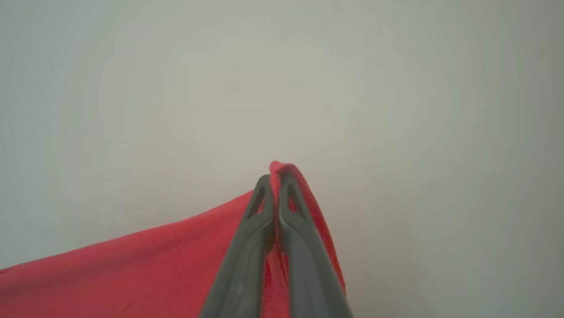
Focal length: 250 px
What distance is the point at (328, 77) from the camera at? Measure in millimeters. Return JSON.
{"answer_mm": 314}
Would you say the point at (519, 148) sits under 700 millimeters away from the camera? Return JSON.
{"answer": true}
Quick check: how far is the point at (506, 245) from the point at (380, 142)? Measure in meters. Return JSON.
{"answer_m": 0.197}
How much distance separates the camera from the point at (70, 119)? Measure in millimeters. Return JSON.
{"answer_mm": 408}
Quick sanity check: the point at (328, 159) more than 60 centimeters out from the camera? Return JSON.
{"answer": false}
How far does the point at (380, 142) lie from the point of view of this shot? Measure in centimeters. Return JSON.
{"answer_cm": 30.8}
